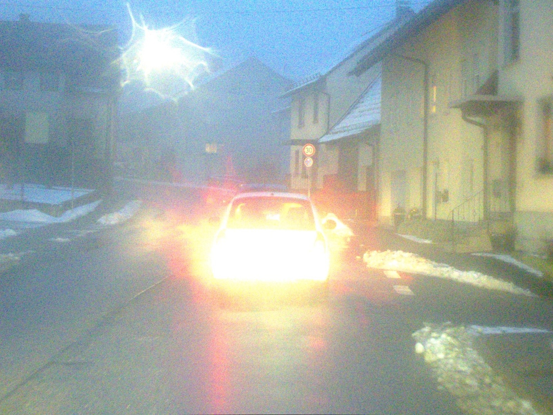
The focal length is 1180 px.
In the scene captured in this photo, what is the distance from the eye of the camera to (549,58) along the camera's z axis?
2569 cm

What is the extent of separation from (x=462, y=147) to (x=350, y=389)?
25317 mm

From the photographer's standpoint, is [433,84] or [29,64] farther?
[29,64]

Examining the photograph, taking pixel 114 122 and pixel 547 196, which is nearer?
pixel 547 196

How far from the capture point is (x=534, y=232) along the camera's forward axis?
2626 centimetres

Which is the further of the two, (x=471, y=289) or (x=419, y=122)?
(x=419, y=122)

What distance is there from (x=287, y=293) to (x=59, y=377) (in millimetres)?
5959

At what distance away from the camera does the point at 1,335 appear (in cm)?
1183

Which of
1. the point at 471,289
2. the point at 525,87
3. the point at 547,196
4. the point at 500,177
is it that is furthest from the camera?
the point at 500,177

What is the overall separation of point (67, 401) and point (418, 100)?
33570 mm

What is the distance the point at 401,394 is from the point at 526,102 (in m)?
19.1

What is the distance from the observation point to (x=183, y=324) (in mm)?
12970

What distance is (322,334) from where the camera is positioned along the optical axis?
12263 millimetres

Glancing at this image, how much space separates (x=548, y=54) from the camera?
25664mm

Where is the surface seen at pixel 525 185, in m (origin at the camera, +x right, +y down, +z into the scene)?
(5.91, -0.52, 28.17)

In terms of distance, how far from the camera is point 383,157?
46.4 metres

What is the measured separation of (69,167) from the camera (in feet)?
187

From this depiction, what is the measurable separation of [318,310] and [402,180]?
3118 centimetres

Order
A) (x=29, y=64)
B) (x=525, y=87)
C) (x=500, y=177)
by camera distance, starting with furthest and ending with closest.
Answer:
(x=29, y=64) > (x=500, y=177) > (x=525, y=87)

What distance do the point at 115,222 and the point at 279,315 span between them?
956 inches

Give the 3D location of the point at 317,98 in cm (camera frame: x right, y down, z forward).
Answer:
(198, -518, 5667)

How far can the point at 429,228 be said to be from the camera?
3203cm

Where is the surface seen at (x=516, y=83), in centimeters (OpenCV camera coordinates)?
(569, -291, 2805)
